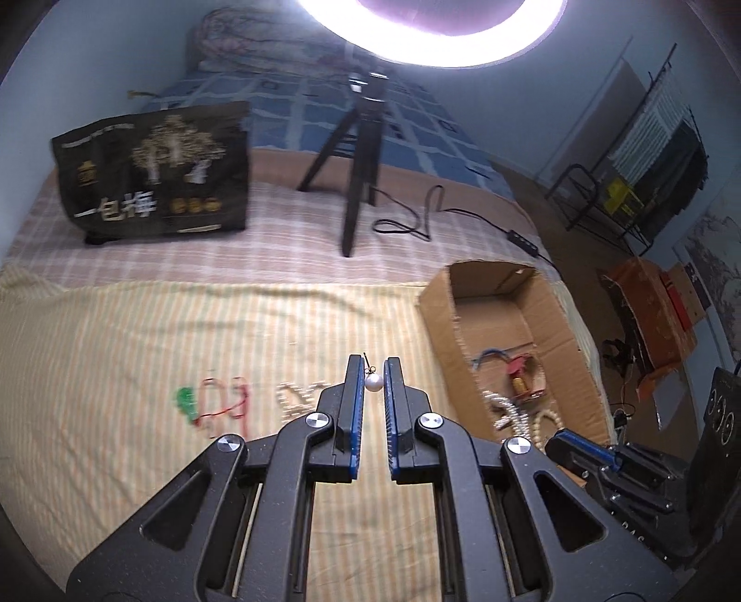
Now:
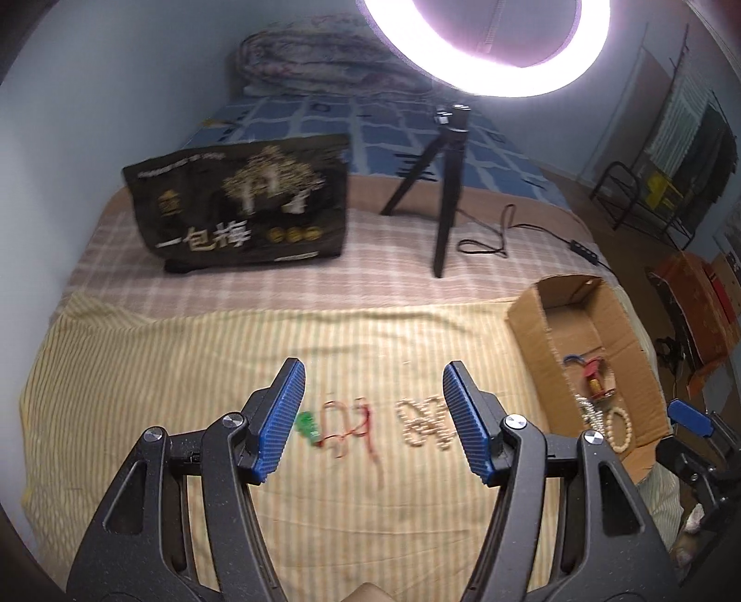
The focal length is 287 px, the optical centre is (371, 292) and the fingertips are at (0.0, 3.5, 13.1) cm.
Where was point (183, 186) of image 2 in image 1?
[97, 156]
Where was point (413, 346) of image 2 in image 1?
[302, 326]
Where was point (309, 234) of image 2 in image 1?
[208, 205]
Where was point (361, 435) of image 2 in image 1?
[238, 418]
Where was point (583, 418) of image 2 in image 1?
[498, 420]
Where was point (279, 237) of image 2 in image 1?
[181, 208]
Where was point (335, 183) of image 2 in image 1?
[235, 152]
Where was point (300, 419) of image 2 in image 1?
[180, 394]
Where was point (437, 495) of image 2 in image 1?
[319, 492]
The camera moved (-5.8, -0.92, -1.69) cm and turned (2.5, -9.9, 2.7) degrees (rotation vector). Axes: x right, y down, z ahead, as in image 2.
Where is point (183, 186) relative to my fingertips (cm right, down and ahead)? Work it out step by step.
In image 1: (97, 156)
Lens distortion: too large to triangulate
Depth ≈ 22.1 cm
Right of the camera ≈ -18.4 cm
Down from the camera ≈ -10.4 cm
From the fingertips = (right, down, depth) - fingertips = (-18.4, -10.4, 22.1) - (0.0, 3.5, 13.1) = (-18.4, -13.9, 9.0) cm
Between the fingers? no
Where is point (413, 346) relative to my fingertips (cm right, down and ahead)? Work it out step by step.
In image 1: (302, 326)
Lens distortion: small
Without the rotation = (302, 326) rotated by (-2.5, 9.9, -2.7) degrees = (354, 340)
Shift in x = 354 - 413 = -59 px
Pixels from centre = 354 - 371 = -17 px
Depth = (focal length * move right - pixels from centre * move ahead) / shift = (287 * (-5.8) - (-17) * (-1.69)) / (-59) = (-1664.6 - 28.73) / (-59) = -1693.33 / (-59) = 28.7 cm
Right of the camera ≈ 4.3 cm
Down from the camera ≈ 5.5 cm
From the fingertips = (right, down, depth) - fingertips = (4.3, 5.5, 28.7) - (0.0, 3.5, 13.1) = (4.3, 2.0, 15.6) cm
Between the fingers? no
